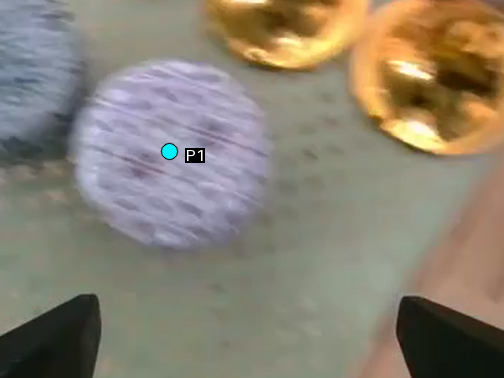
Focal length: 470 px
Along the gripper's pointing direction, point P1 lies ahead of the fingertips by 48 mm.
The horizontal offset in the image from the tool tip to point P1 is 22 mm left.
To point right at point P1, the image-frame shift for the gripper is up.
